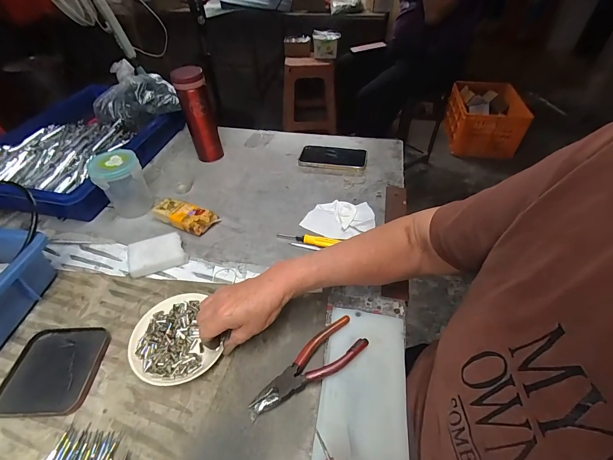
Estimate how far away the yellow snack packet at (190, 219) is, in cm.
55.9
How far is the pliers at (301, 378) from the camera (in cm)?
36.2
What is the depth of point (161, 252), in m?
0.49
